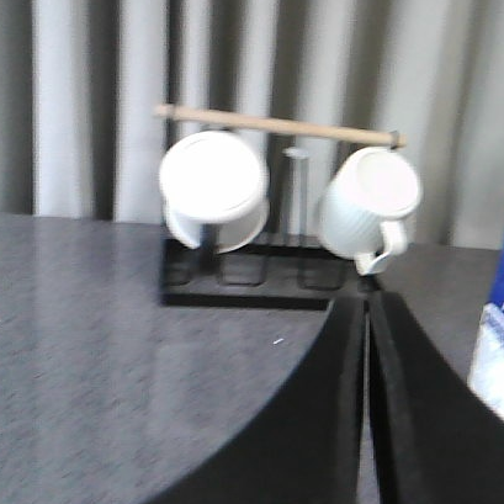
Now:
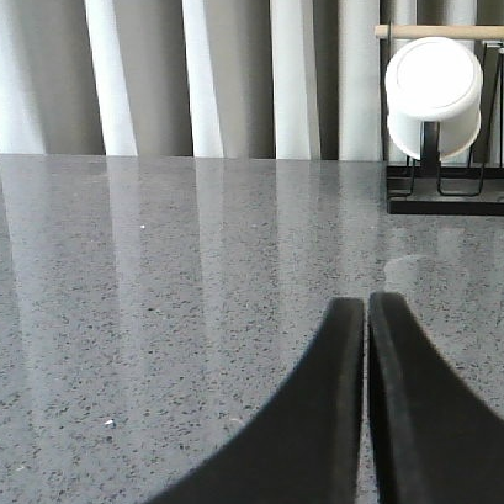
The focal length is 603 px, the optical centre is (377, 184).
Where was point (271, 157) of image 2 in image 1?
[29, 210]
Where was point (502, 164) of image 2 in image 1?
[289, 238]
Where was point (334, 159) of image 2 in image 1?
[108, 220]
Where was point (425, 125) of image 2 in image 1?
[205, 227]
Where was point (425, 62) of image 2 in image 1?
[209, 159]
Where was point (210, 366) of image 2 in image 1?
out of view
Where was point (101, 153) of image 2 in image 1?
out of view
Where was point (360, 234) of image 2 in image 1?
[121, 341]
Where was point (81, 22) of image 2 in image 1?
out of view
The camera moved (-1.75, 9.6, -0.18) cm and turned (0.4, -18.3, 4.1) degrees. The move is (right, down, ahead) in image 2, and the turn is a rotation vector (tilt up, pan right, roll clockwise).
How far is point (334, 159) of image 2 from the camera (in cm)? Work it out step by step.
Same point in image 1: (108, 220)
Lens distortion: small
Without the rotation = (108, 220) rotated by (-0.4, 18.3, -4.1) degrees = (319, 232)
Parallax in y = 232 - 159 = 73 px
Pixels from centre = 232 - 184 = 48 px
Depth = (focal length * move down - pixels from centre * move ahead) / parallax = (603 * 9.6 - 48 * (-0.18)) / 73 = (5788.8 - (-8.64)) / 73 = 5797.44 / 73 = 79.4 cm
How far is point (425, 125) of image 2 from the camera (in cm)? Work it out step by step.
Same point in image 1: (205, 227)
Lens distortion: small
Without the rotation = (205, 227) rotated by (-0.4, 18.3, -4.1) degrees = (405, 235)
Parallax in y = 235 - 125 = 110 px
Pixels from centre = 235 - 184 = 51 px
Depth = (focal length * move down - pixels from centre * move ahead) / parallax = (603 * 9.6 - 51 * (-0.18)) / 110 = (5788.8 - (-9.18)) / 110 = 5797.98 / 110 = 52.7 cm
